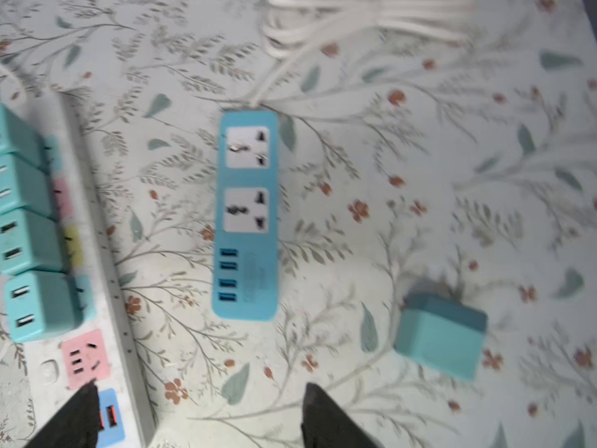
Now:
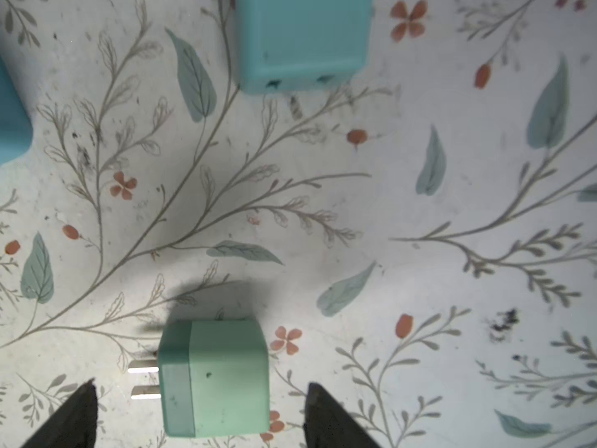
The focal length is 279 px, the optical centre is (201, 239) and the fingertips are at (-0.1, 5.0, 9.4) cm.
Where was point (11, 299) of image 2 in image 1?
[212, 392]
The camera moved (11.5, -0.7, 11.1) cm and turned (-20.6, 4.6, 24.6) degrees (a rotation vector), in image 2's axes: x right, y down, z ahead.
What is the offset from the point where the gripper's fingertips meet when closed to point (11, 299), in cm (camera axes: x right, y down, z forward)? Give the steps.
Same point in image 1: (212, 392)
Lens distortion: small
Without the rotation = (212, 392) rotated by (20.6, -4.6, -24.6) degrees = (226, 270)
Shift in x = 226 - 11 = 215 px
Pixels from centre = 226 - 201 = 25 px
Depth = (focal length * move right - pixels from centre * move ahead) / shift = (279 * 11.5 - 25 * 11.1) / 215 = (3208.5 - 277.5) / 215 = 2931 / 215 = 13.6 cm
Right of the camera ~ -9.2 cm
Down from the camera ~ 2.7 cm
From the fingertips = (right, down, depth) - fingertips = (-9.2, 2.7, 13.6) - (-0.1, 5.0, 9.4) = (-9.1, -2.3, 4.2) cm
Would the fingertips close on that exact spot? no
